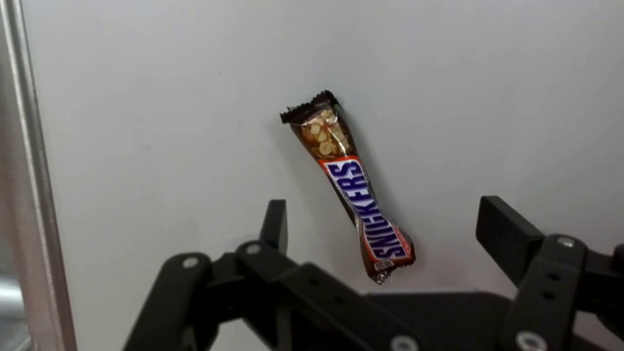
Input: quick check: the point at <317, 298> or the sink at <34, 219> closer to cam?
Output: The point at <317, 298>.
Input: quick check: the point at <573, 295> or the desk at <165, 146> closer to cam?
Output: The point at <573, 295>.
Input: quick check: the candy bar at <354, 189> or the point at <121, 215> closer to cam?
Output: The candy bar at <354, 189>.
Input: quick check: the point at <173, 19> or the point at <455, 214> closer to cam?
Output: The point at <173, 19>.
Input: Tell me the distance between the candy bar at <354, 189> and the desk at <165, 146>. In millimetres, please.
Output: Roughly 128 millimetres.
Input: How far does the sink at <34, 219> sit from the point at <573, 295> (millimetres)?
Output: Roughly 313 millimetres.
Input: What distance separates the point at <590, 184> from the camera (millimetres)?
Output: Roughly 241 millimetres.
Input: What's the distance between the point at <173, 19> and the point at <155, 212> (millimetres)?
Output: Roughly 129 millimetres.
